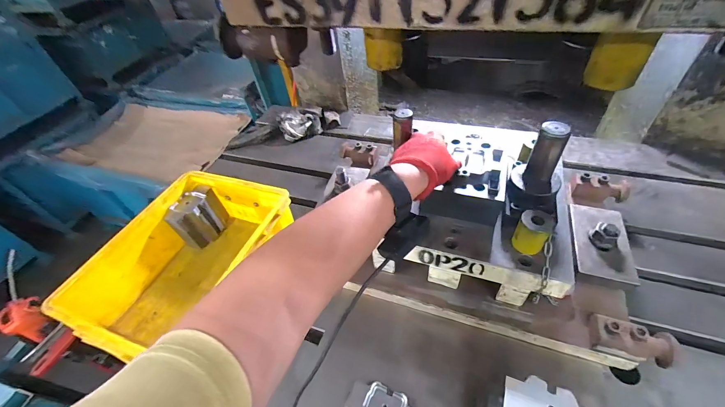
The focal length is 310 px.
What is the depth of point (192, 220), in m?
0.61
